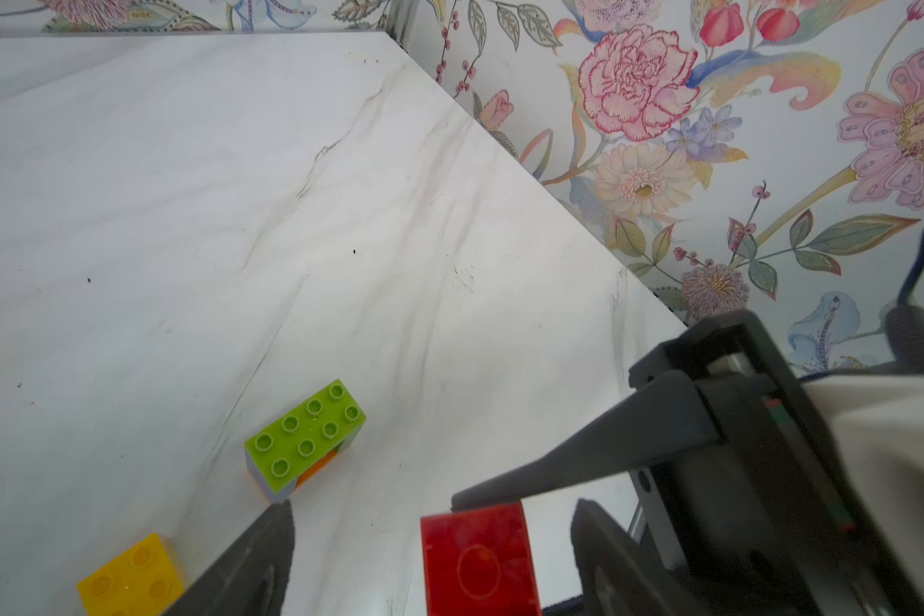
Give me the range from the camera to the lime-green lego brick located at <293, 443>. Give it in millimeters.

211 mm

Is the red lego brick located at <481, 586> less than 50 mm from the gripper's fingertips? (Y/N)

Y

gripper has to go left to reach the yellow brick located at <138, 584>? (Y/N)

Y

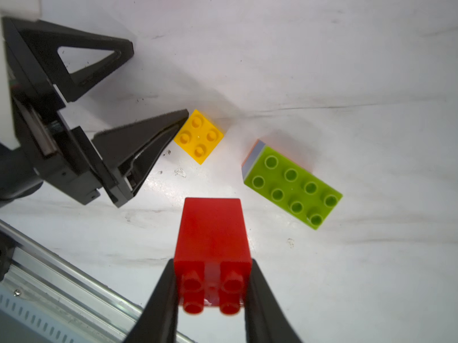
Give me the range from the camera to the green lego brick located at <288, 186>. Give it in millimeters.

139 mm

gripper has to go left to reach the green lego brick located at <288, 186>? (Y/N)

N

